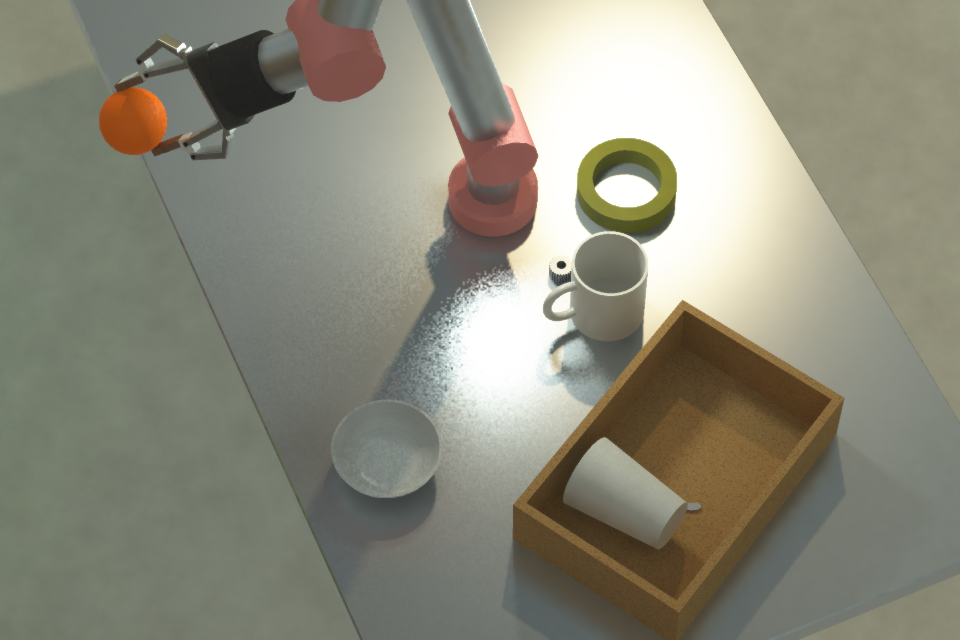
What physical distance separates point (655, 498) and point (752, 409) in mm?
193

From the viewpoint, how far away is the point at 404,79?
10.132 ft

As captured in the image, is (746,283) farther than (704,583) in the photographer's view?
Yes

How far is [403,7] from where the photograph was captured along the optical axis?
3.142 metres

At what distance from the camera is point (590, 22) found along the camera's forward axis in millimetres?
3130

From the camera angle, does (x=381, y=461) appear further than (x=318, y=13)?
Yes

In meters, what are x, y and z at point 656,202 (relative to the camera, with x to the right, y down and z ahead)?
(0.192, -0.128, 2.970)

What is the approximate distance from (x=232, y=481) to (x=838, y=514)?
1.055 m

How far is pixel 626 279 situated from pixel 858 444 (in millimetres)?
308

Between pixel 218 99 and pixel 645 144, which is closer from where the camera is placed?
pixel 218 99

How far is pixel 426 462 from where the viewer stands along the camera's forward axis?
281.5 centimetres

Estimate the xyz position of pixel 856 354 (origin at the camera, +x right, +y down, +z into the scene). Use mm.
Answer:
(400, 37, 2896)

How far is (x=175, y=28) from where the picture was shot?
10.260 feet

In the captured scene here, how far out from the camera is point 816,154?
386.4 centimetres

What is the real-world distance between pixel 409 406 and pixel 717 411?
323 mm

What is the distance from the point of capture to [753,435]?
284.1cm

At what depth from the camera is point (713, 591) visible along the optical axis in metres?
2.740
